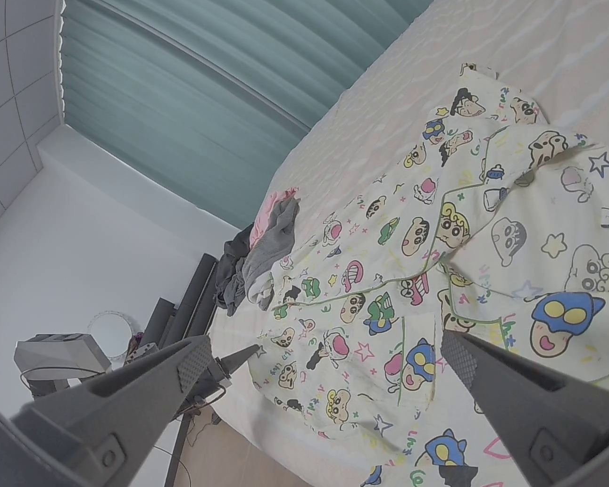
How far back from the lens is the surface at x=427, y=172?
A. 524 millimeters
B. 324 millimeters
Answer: B
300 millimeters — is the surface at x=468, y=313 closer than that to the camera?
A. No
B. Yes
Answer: B
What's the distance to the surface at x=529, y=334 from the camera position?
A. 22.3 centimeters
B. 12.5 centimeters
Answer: B
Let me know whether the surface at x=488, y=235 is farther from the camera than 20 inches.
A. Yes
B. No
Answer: B
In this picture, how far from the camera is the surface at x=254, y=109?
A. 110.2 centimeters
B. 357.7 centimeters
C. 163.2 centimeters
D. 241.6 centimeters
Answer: C
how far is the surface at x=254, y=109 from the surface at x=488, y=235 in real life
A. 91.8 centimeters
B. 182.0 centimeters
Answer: B
